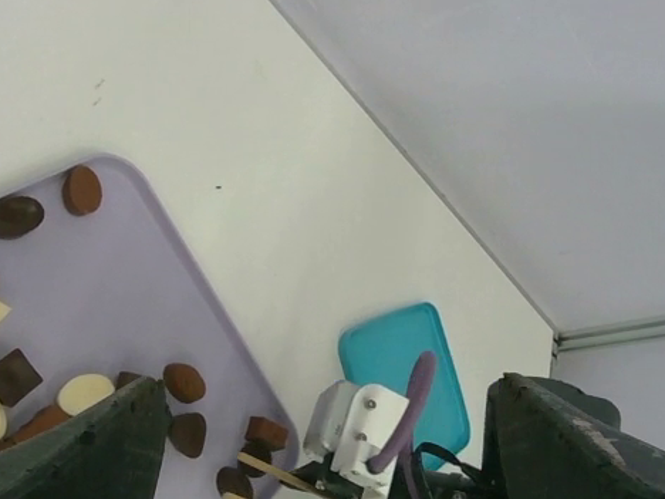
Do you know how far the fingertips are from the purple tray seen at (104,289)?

0.345 m

